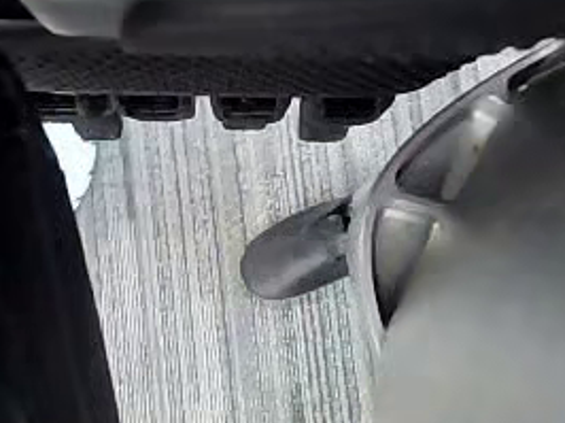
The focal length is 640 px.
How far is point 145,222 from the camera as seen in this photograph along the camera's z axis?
0.598m

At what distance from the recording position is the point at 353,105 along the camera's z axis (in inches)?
4.21

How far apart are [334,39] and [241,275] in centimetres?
53.0

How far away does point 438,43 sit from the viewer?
67mm

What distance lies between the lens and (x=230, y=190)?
59.9 cm

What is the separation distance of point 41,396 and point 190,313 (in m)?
0.547

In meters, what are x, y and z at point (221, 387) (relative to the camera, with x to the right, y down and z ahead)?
(-0.054, 0.162, 0.576)

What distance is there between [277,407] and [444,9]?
1.799 feet

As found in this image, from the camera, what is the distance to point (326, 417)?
570 mm

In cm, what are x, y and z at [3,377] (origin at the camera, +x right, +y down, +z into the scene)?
(-2.0, 1.2, 4.4)

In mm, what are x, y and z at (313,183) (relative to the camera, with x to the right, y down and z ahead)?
(27, -24, 597)

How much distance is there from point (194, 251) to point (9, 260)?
551 millimetres

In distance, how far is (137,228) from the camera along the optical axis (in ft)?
1.961

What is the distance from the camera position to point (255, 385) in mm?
575

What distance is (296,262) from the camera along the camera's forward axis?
556mm

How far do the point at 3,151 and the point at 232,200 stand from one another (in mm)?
549

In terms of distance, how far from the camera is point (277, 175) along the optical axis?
0.599m

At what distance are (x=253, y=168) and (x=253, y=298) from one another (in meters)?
0.120
